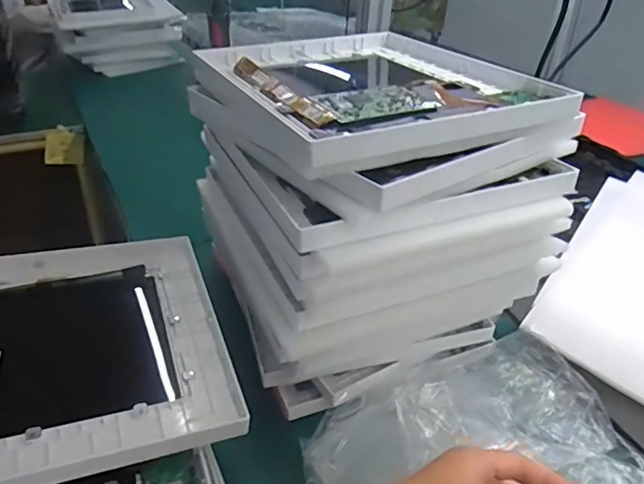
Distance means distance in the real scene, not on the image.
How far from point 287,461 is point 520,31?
1.280m

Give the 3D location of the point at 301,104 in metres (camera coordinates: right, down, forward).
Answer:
(-0.017, -0.113, 0.433)

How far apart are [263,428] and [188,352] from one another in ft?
0.360

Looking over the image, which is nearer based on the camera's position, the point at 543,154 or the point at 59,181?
the point at 543,154

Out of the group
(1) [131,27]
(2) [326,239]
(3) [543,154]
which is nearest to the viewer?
(2) [326,239]

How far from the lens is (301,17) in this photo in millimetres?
1552

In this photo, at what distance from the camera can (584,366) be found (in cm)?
54.7

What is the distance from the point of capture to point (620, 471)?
460 millimetres

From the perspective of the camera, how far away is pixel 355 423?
503 mm

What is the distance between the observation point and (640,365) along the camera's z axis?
0.551 metres

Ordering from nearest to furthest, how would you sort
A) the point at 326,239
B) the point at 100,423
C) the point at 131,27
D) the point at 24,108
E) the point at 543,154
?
the point at 326,239 → the point at 100,423 → the point at 543,154 → the point at 24,108 → the point at 131,27

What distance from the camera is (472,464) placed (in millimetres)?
315

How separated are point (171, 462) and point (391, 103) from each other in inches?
13.09

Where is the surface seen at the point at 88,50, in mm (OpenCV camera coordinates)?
(-644, -526, 1449)

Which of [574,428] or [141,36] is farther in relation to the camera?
[141,36]

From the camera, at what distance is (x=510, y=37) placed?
1.395 meters

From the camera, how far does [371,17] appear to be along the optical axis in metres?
0.793

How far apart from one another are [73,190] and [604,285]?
1.470 meters

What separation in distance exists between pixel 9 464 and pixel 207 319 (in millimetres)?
190

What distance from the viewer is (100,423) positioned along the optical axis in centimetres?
40.1

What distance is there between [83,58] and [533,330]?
1391mm

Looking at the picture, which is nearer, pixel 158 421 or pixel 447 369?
pixel 158 421

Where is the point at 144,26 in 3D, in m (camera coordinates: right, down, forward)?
(-0.502, -0.610, 1.489)
